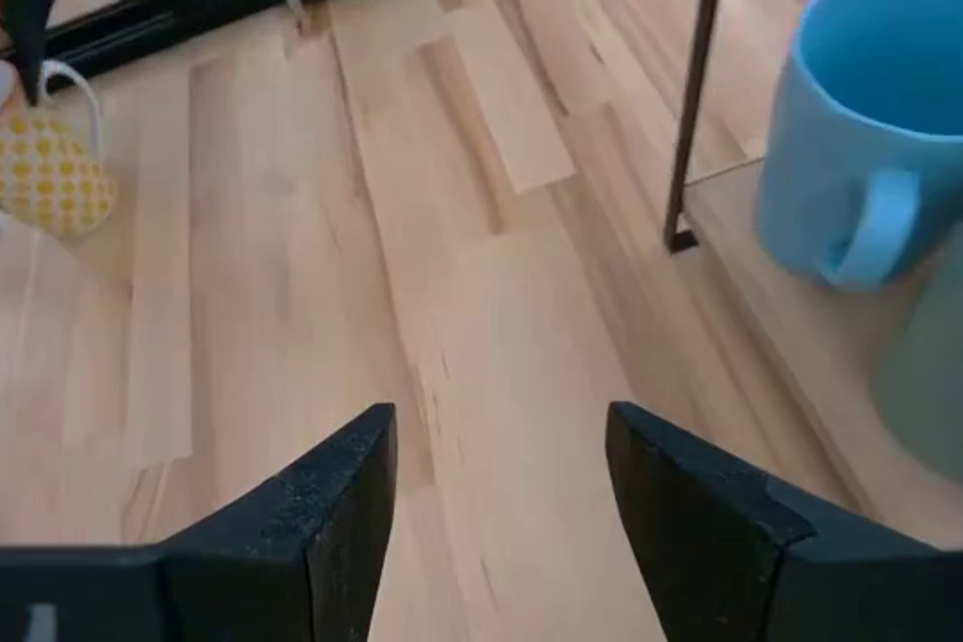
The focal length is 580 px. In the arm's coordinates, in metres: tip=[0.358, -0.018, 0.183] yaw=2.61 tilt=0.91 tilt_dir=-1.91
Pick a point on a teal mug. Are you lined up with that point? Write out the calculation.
Teal mug: at (951, 375)
Spot straight below the gripper: (574, 561)
Gap right in the image ≈ 0.122 m
Gap up in the image ≈ 0.035 m
Image right, in the arm's axes = (cos(yaw), sin(yaw)) = (cos(2.61), sin(2.61)) = (-0.862, 0.507)
Image up, in the arm's axes = (-sin(yaw), cos(yaw)) = (-0.507, -0.862)
Move = gap right · image right + gap up · image up = 0.122 · (-0.862, 0.507) + 0.035 · (-0.507, -0.862) = (-0.123, 0.032) m
New position = tip + move = (0.358, -0.018) + (-0.123, 0.032) = (0.235, 0.014) m
Distance to move = √((-0.123)² + 0.032²) = 0.127 m
Lined up (within 0.02 m)? 0.127 ≥ 0.02, so no
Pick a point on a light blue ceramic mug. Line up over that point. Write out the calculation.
Light blue ceramic mug: at (864, 175)
Spot straight below the gripper: (574, 561)
Gap right in the image ≈ 0.112 m
Gap up in the image ≈ 0.098 m
Image right, in the arm's axes = (cos(yaw), sin(yaw)) = (cos(2.61), sin(2.61)) = (-0.862, 0.507)
Image up, in the arm's axes = (-sin(yaw), cos(yaw)) = (-0.507, -0.862)
Move = gap right · image right + gap up · image up = 0.112 · (-0.862, 0.507) + 0.098 · (-0.507, -0.862) = (-0.146, -0.028) m
New position = tip + move = (0.358, -0.018) + (-0.146, -0.028) = (0.212, -0.046) m
Distance to move = √((-0.146)² + (-0.028)²) = 0.149 m
Already lined up (within 0.02 m)? 0.149 ≥ 0.02, so no
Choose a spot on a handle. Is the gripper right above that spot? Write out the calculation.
Handle: at (864, 259)
Spot straight below the gripper: (574, 561)
Gap right in the image ≈ 0.104 m
Gap up in the image ≈ 0.069 m
Image right, in the arm's axes = (cos(yaw), sin(yaw)) = (cos(2.61), sin(2.61)) = (-0.862, 0.507)
Image up, in the arm's axes = (-sin(yaw), cos(yaw)) = (-0.507, -0.862)
Move = gap right · image right + gap up · image up = 0.104 · (-0.862, 0.507) + 0.069 · (-0.507, -0.862) = (-0.125, -0.007) m
New position = tip + move = (0.358, -0.018) + (-0.125, -0.007) = (0.233, -0.025) m
Distance to move = √((-0.125)² + (-0.007)²) = 0.125 m
Lined up (within 0.02 m)? 0.125 ≥ 0.02, so no
